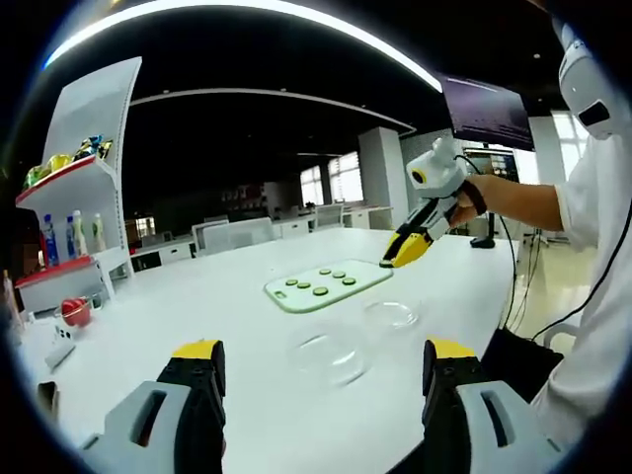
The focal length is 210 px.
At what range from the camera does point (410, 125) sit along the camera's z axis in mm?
4059

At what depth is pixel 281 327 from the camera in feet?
1.026

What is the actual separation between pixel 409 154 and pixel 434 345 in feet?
18.620

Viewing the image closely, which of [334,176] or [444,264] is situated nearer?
[444,264]

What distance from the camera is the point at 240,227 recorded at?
3.906 feet

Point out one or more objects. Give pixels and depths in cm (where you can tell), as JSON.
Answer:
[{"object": "white shelf", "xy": [83, 188]}, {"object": "pale green cutting board", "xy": [326, 287], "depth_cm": 43.3}]

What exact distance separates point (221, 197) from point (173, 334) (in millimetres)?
4143

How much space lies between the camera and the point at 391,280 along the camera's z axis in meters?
0.442

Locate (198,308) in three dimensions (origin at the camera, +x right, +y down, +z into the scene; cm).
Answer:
(-27.5, 15.1, 39.1)

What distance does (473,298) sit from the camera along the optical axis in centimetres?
28.9

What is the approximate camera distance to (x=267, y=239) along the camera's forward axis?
49.88 inches

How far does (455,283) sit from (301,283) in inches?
13.44

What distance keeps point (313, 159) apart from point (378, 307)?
5342 millimetres

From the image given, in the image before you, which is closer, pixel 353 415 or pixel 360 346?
pixel 353 415

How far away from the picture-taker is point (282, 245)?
105.3cm

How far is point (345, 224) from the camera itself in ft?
11.181

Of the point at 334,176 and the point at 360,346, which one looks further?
the point at 334,176

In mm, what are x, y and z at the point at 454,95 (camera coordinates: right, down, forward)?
(592, -649, 617)
